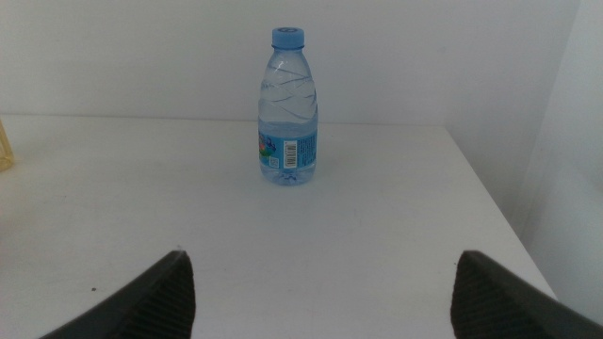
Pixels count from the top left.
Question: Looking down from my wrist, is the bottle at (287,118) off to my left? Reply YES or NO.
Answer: YES

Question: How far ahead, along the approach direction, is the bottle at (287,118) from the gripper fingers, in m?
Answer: 0.334m

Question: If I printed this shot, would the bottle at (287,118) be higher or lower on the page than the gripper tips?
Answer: higher

